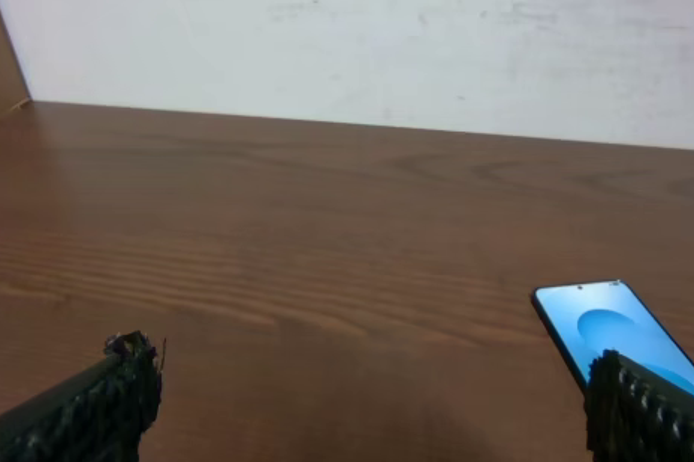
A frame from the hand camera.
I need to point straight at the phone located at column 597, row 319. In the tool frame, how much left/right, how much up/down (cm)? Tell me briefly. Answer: Shift 15.4 centimeters right and 14.1 centimeters down.
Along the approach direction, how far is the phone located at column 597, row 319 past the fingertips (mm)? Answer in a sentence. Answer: Measured along the approach axis, the fingertips are short of the phone located at column 597, row 319 by 194 millimeters.
